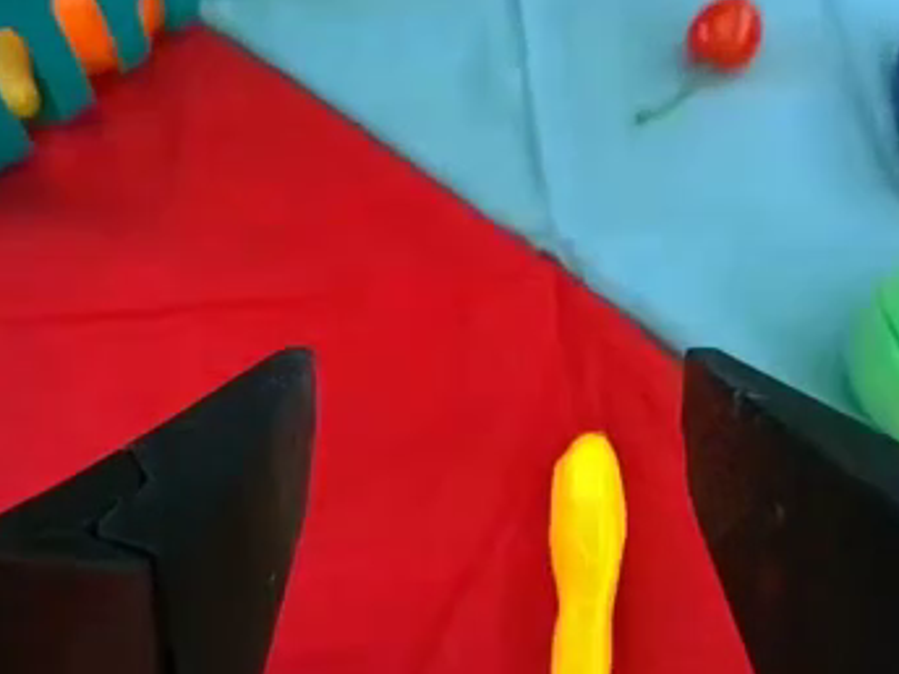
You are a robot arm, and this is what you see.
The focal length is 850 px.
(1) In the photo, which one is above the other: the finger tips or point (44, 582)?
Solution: The finger tips
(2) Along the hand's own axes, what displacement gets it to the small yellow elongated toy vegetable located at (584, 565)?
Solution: Right 1.1in, down 3.1in and forward 2.4in
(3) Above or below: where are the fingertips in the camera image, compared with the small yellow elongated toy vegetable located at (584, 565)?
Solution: Above
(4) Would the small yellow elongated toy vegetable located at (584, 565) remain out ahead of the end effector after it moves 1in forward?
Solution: Yes
